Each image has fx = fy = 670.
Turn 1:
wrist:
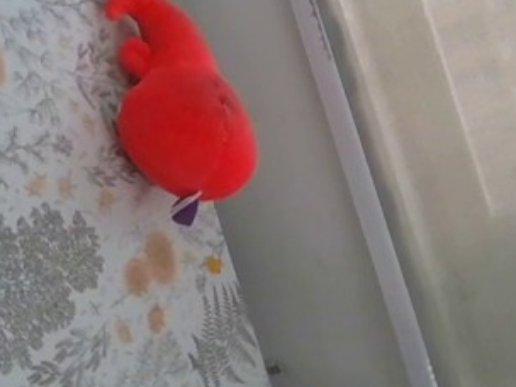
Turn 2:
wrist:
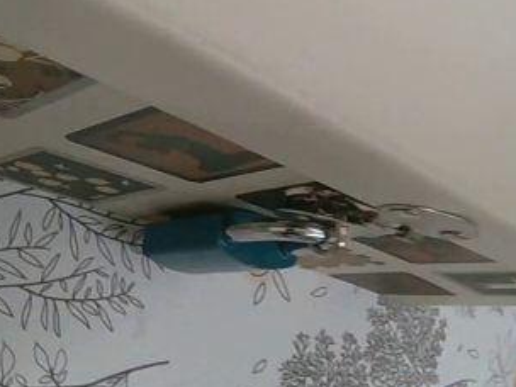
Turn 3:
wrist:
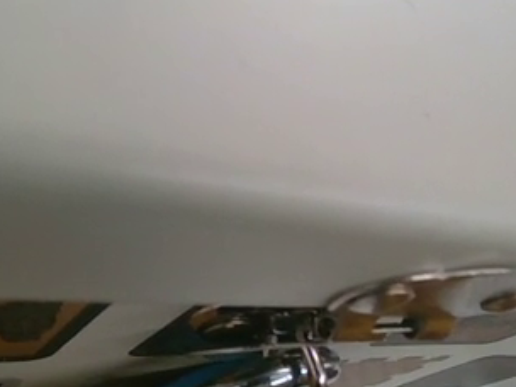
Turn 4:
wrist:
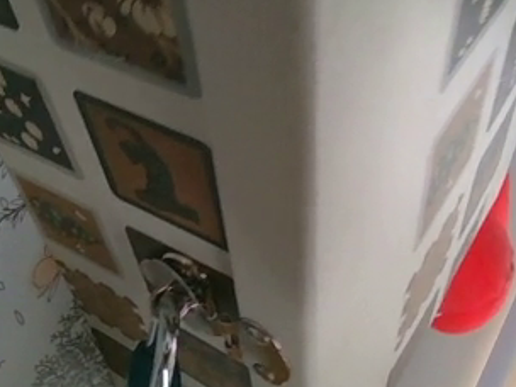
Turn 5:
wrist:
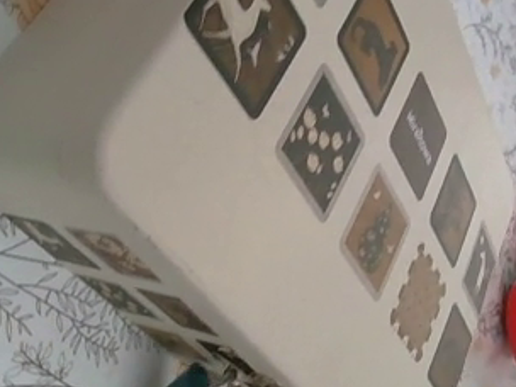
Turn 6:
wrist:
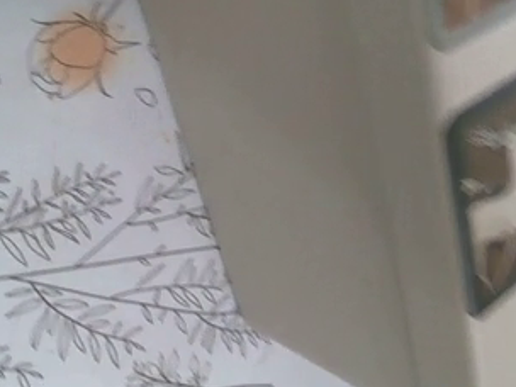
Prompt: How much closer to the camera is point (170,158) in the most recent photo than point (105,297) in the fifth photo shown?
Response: 3.4 inches

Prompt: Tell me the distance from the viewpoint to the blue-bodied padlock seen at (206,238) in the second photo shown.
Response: Around 5.2 inches

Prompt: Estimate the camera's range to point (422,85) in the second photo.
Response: Around 3.7 inches

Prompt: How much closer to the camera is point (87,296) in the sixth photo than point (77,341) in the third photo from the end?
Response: 1.8 inches

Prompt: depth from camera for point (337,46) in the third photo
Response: Around 2.0 inches

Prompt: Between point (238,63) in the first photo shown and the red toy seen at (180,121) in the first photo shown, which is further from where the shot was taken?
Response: Point (238,63) in the first photo shown

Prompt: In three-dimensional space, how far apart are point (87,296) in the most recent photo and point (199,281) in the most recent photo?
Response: Around 1.3 inches

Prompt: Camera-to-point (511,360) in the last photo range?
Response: Around 5.0 inches

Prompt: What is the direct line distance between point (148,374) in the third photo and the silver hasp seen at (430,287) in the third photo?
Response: Around 1.5 inches

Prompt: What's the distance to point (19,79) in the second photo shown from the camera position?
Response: Around 3.1 inches

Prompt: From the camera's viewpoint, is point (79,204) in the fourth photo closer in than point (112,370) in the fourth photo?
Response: Yep

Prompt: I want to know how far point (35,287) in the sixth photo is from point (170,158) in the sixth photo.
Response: Around 1.8 inches

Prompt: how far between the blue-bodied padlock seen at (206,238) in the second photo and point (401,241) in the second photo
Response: Around 1.6 inches

